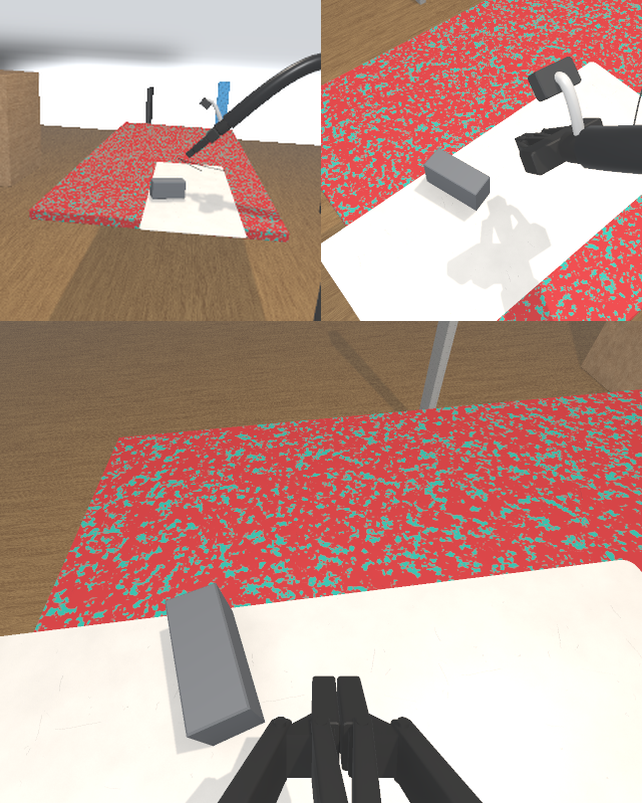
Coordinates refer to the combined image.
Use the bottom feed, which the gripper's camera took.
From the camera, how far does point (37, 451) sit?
1.63 metres

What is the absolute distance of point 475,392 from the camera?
1.78m

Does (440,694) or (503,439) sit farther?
(503,439)

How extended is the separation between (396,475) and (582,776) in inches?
13.09

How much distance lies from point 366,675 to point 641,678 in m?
0.22

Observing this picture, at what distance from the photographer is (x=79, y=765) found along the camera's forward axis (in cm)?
24.4

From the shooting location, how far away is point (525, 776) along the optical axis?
22.9 centimetres

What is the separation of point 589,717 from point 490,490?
251 mm

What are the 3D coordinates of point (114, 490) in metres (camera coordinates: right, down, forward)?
(-0.267, -0.093, 0.421)

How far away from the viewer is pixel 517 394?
174.8 centimetres

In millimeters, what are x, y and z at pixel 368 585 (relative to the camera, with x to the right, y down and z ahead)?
(48, 23, 325)

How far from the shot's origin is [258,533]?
36.9 centimetres

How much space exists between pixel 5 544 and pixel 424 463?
1636mm

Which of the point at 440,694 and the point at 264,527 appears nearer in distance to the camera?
the point at 440,694

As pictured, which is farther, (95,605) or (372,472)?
(372,472)

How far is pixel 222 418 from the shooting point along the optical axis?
1.74 metres

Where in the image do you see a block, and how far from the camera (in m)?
[211,667], 0.226 m

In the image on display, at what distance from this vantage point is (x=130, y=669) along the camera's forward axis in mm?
285
